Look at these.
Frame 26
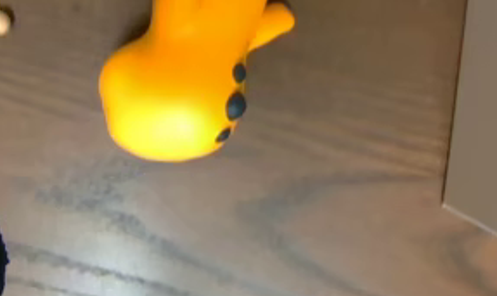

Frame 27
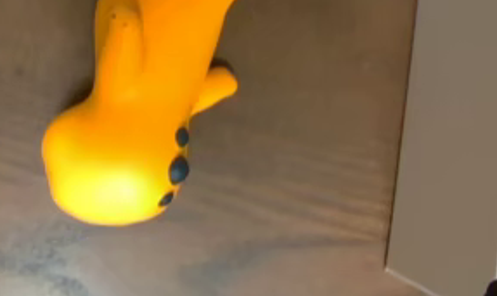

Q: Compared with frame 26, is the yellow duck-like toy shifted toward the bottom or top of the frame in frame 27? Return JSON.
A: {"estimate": "bottom"}
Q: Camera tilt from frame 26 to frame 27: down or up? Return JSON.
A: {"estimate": "up"}
